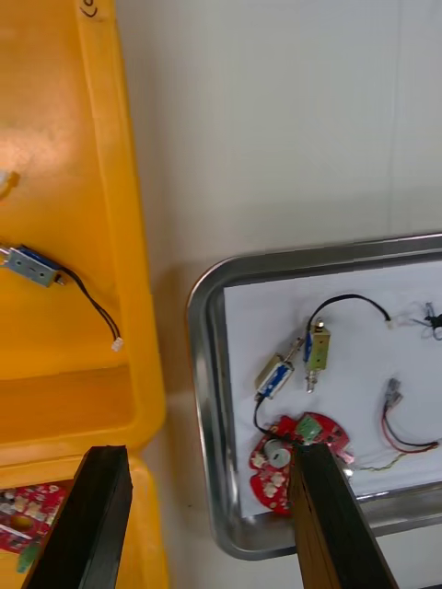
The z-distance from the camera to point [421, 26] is 9.0in.
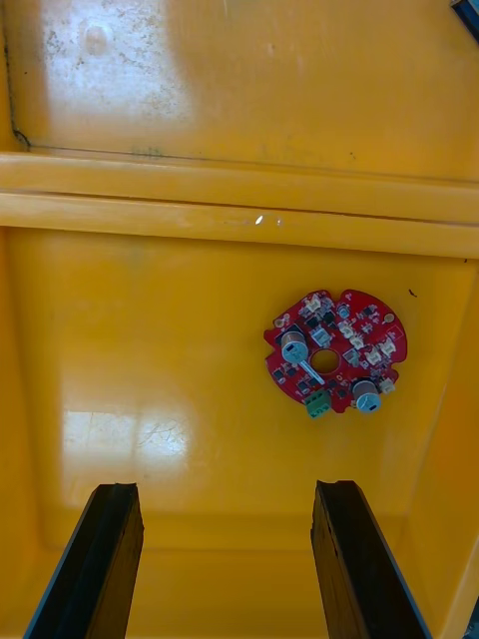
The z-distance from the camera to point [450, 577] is 10.7in.
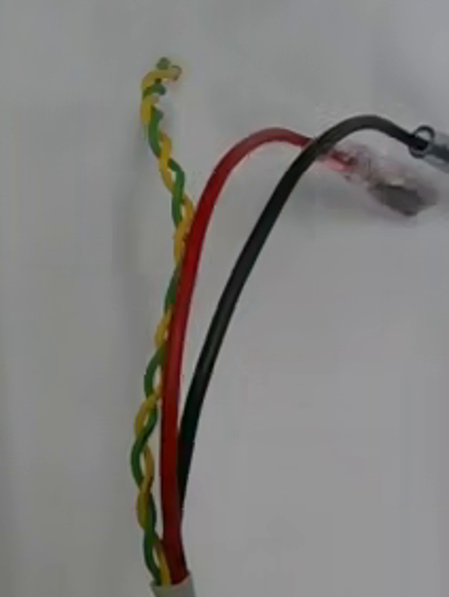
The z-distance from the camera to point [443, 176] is 5.6in.
